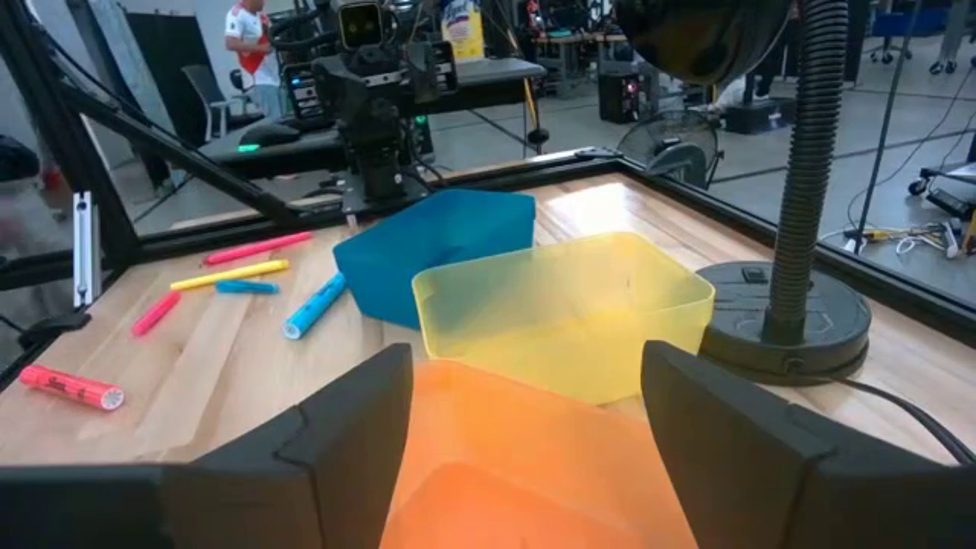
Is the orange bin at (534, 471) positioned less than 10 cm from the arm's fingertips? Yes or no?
no

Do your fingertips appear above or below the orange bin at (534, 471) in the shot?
above

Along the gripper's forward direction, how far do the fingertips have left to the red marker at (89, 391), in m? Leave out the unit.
0.238

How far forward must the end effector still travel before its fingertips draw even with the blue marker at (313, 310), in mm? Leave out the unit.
333

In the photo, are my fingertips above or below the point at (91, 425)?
above

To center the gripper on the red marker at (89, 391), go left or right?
left

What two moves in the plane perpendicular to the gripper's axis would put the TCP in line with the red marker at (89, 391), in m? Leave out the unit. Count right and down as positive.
(-0.326, 0.166)

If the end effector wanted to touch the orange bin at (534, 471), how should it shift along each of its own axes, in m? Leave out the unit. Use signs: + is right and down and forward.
(0.018, 0.146, 0.129)

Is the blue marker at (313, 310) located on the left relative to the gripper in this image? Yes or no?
yes

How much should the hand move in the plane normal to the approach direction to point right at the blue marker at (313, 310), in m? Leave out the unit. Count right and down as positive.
(-0.173, 0.138)

